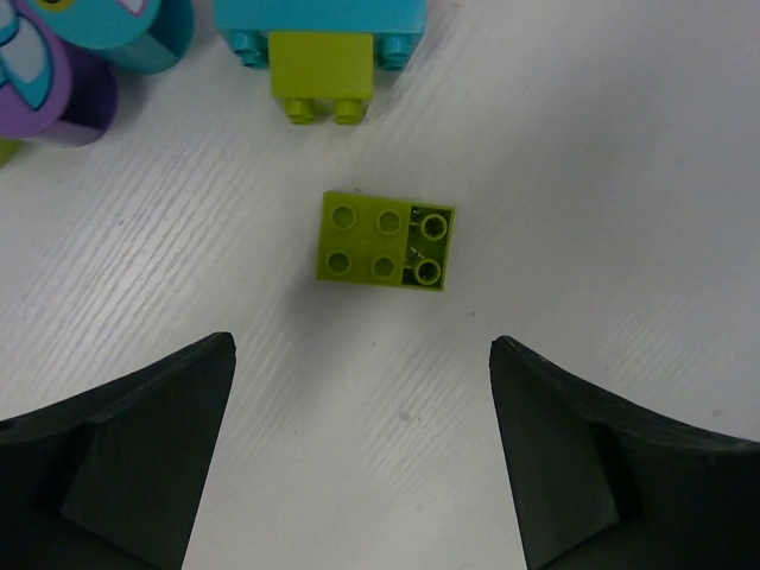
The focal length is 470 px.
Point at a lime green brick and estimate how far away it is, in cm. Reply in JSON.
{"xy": [382, 241], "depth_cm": 16.5}
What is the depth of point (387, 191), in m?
0.180
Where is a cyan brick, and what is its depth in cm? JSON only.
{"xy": [322, 18], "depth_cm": 13.6}
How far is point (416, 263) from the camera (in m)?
0.167
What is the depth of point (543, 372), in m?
0.109
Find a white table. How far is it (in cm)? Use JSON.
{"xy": [618, 143], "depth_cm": 18.3}
